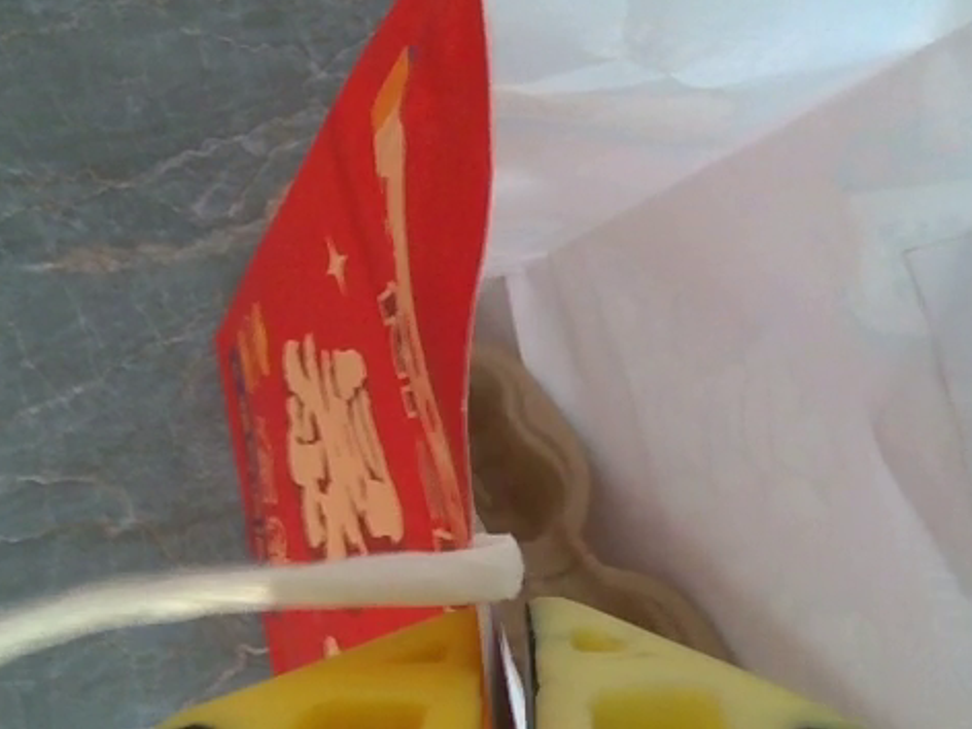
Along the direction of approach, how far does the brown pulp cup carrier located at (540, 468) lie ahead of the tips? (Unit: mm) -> around 175 millimetres
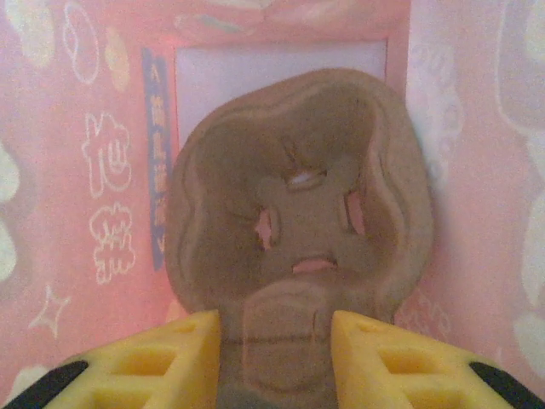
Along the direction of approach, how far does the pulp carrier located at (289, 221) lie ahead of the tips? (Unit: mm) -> around 66 millimetres
